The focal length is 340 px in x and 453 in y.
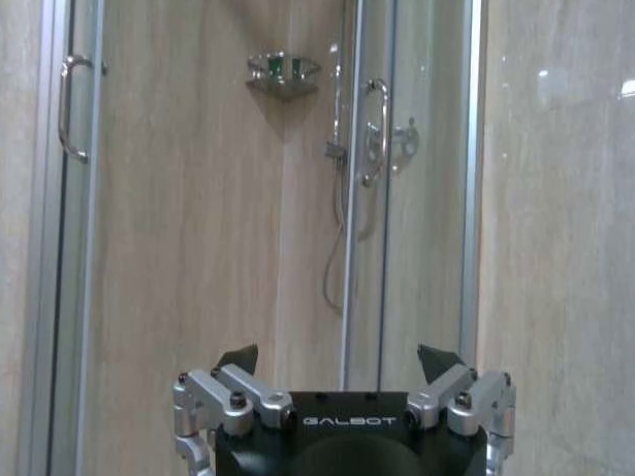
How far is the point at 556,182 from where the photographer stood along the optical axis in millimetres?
741

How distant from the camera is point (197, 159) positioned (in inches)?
47.96

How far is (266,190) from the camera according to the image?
4.649 ft

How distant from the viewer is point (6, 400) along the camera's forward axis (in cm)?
90.2

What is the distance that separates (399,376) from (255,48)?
1.077 metres

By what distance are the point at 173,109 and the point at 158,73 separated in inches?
3.70

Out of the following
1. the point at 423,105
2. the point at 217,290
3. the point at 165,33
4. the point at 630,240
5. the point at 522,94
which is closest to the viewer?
the point at 630,240

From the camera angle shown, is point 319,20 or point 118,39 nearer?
point 118,39

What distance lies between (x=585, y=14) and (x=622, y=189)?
0.295 m

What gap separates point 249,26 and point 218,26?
13.8 cm

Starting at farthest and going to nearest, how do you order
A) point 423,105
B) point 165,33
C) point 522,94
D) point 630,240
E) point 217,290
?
point 217,290 → point 165,33 → point 423,105 → point 522,94 → point 630,240

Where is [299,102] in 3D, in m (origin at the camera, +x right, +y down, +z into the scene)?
(-0.071, -0.424, 1.416)

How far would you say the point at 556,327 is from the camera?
2.389ft

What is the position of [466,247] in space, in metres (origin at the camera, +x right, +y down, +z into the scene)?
(0.381, 0.017, 0.855)

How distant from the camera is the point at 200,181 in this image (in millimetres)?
1229

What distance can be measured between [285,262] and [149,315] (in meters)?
0.534

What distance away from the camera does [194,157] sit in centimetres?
121.2

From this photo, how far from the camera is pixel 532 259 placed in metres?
0.767

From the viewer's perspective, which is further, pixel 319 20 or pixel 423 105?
pixel 319 20

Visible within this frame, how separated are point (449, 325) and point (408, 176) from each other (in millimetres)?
349

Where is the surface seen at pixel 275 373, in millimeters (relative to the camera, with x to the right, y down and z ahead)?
(-177, 429, 1427)

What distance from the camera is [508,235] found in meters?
0.804
